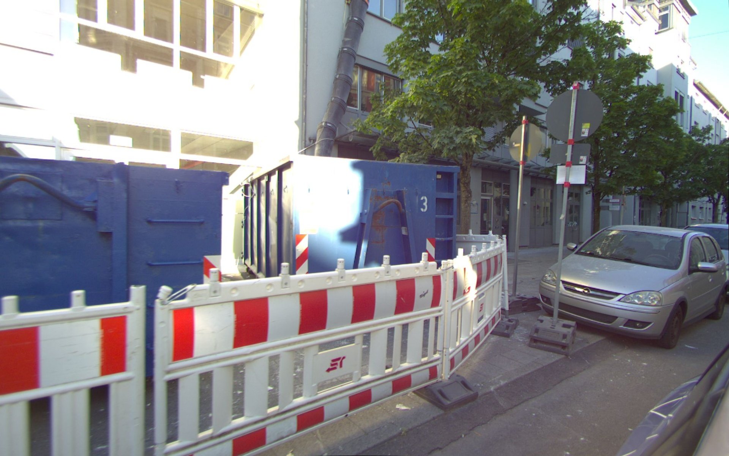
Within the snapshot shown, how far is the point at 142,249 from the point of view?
2822 mm

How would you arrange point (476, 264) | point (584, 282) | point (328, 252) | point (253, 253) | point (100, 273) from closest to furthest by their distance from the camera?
1. point (100, 273)
2. point (476, 264)
3. point (328, 252)
4. point (584, 282)
5. point (253, 253)

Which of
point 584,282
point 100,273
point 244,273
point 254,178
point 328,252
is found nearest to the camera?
point 100,273

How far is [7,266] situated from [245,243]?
6.46 m

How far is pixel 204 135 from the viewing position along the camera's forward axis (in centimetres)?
1048

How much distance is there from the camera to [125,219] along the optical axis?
2.77 meters

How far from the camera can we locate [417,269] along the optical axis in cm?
488

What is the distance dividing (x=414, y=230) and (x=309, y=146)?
255 inches

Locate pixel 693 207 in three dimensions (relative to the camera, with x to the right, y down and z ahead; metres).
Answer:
(33.21, -1.55, 37.55)

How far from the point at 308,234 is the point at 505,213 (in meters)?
16.4

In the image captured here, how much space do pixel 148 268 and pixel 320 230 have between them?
2.04 metres

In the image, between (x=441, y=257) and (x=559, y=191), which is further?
(x=559, y=191)

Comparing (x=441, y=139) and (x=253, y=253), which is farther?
(x=253, y=253)

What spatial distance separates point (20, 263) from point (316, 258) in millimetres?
2661

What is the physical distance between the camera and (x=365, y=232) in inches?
180

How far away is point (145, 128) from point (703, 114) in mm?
51604

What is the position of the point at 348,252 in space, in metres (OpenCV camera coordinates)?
(-0.14, 0.34, 4.69)

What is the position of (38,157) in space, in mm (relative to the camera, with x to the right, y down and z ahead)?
(-2128, -424, 2501)

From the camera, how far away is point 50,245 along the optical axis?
8.37 feet

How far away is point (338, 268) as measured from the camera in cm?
462

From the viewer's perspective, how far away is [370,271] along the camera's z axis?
4.80 m

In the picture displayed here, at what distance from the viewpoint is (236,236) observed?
1038 cm
